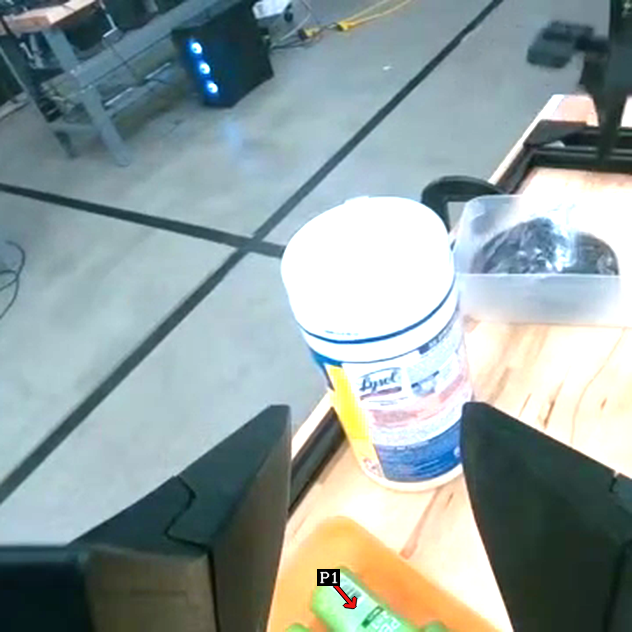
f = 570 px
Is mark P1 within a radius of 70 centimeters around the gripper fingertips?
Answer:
yes
